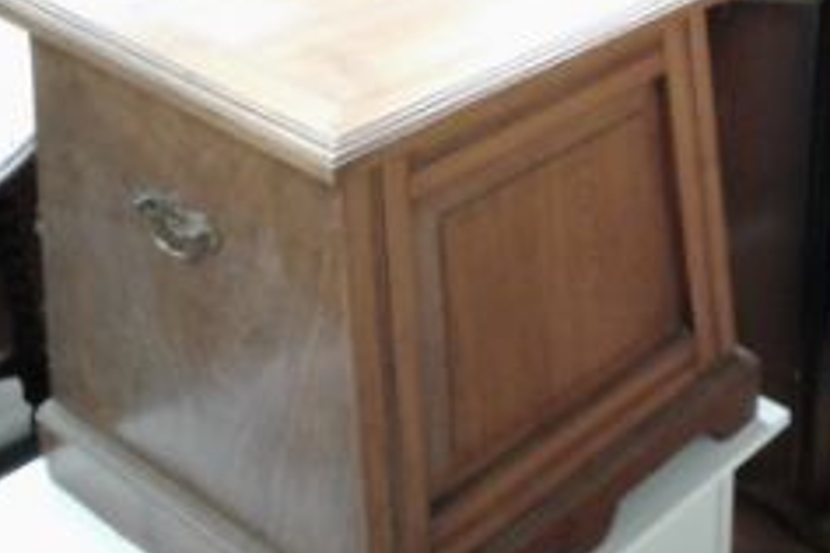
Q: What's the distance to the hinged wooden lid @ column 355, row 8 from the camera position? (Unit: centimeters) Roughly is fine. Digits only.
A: 172
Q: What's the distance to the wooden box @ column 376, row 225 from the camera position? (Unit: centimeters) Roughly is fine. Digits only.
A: 160
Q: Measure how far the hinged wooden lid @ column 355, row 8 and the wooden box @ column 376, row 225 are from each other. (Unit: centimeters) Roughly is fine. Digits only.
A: 19
